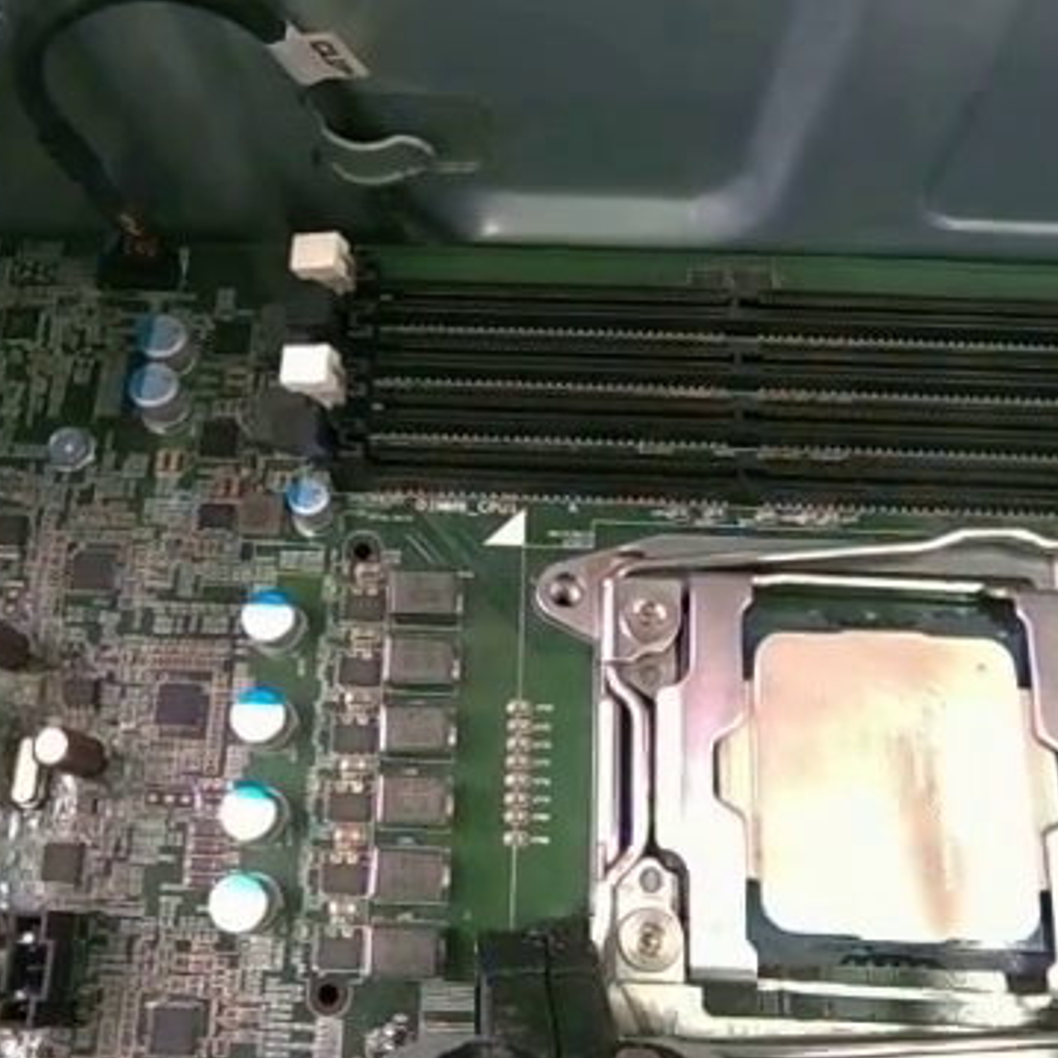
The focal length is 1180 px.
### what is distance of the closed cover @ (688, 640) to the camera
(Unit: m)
The closed cover @ (688, 640) sits about 0.176 m away.

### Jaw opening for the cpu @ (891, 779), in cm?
Looks like 4.0 cm.

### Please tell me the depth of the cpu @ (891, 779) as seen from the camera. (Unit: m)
0.166 m.

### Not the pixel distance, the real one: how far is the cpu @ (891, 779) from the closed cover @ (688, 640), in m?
I get 0.035 m.

